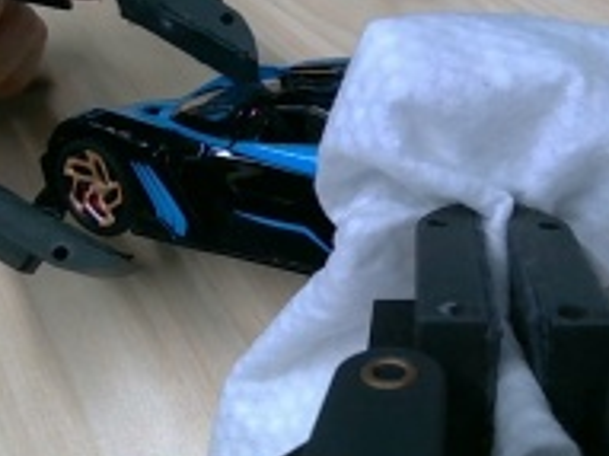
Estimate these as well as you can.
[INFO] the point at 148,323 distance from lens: 18.9 cm.
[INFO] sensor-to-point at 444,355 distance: 7.2 cm.
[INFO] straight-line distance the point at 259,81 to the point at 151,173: 3.6 cm.
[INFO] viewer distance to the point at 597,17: 19.2 cm.
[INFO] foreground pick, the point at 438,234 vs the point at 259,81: The point at 438,234.
